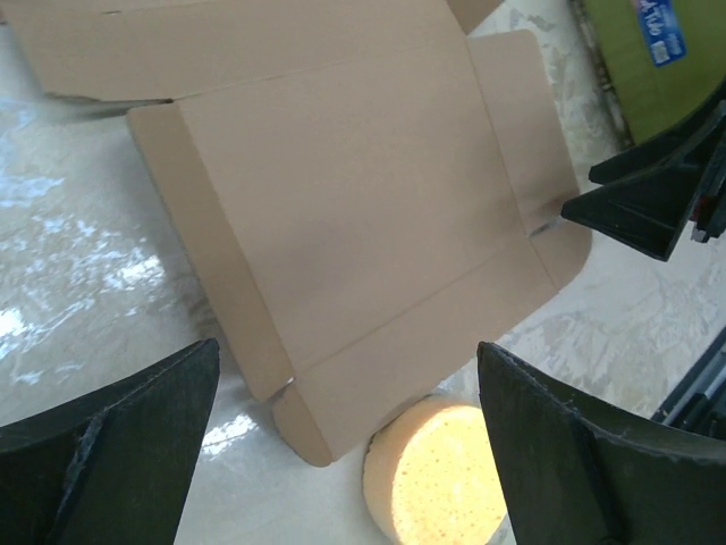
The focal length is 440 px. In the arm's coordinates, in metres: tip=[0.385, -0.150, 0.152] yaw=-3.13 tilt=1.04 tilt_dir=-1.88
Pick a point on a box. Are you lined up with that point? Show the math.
Box: at (361, 167)
Spot straight below the gripper: (244, 338)
Error right in the image ≈ 0.080 m
Error up in the image ≈ 0.124 m
Image right, in the arm's axes = (cos(yaw), sin(yaw)) = (cos(-3.13), sin(-3.13)) = (-1.000, -0.012)
Image up, in the arm's axes = (-sin(yaw), cos(yaw)) = (0.012, -1.000)
Move = error right × image right + error up × image up = 0.080 × (-1.000, -0.012) + 0.124 × (0.012, -1.000) = (-0.079, -0.125) m
Target = tip + move = (0.385, -0.150) + (-0.079, -0.125) = (0.306, -0.275) m
Distance to move = √((-0.079)² + (-0.125)²) = 0.148 m
Lined up (within 0.02 m)? 0.148 ≥ 0.02, so no
